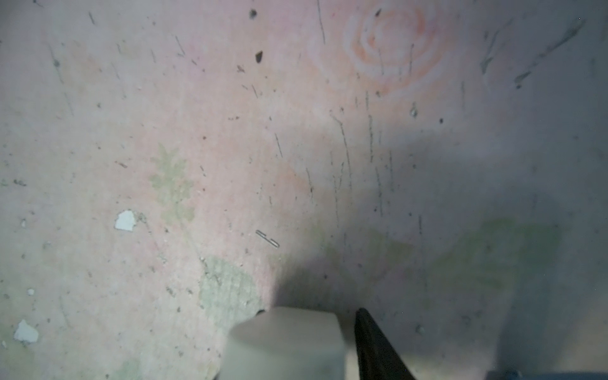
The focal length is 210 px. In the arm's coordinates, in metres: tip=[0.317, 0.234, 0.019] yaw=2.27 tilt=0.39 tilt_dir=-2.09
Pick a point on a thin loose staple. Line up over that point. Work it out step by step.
Thin loose staple: at (265, 238)
Going straight down, the gripper lands at: (308, 312)
Gap right in the image: about -0.020 m
Gap up in the image: about 0.032 m
Image right, in the arm's axes = (cos(yaw), sin(yaw)) = (cos(2.27), sin(2.27)) = (-0.644, 0.765)
Image up, in the arm's axes = (-sin(yaw), cos(yaw)) = (-0.765, -0.644)
Move = gap right * image right + gap up * image up = -0.020 * (-0.644, 0.765) + 0.032 * (-0.765, -0.644) = (-0.012, -0.036) m
New position = tip + move = (0.317, 0.234) + (-0.012, -0.036) = (0.305, 0.198) m
Length of the move = sqrt((-0.012)^2 + (-0.036)^2) = 0.038 m
Already lined up (within 0.02 m)? 0.038 >= 0.02, so no
